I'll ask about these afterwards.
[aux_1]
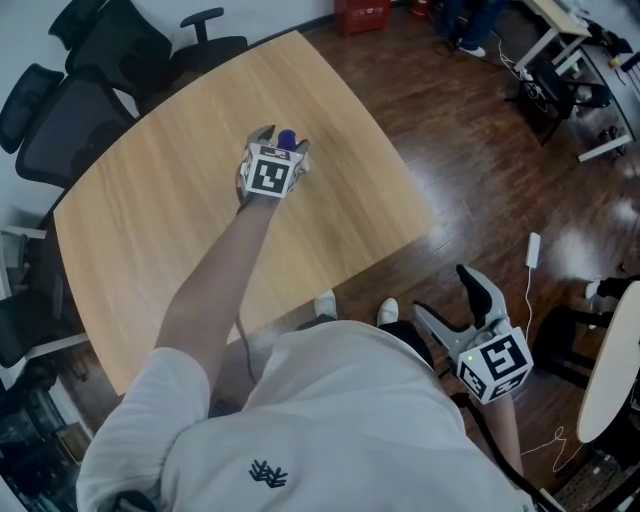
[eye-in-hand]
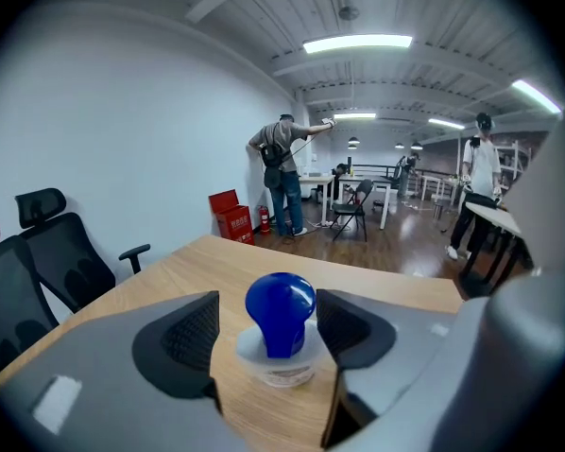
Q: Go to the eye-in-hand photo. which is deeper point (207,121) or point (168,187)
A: point (207,121)
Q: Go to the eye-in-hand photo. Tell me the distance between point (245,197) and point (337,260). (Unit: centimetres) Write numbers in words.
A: one hundred twenty-five centimetres
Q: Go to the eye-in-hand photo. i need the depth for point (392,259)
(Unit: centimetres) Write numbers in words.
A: one hundred twenty-six centimetres
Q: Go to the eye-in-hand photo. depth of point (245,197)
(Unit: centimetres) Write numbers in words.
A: one hundred sixty-six centimetres
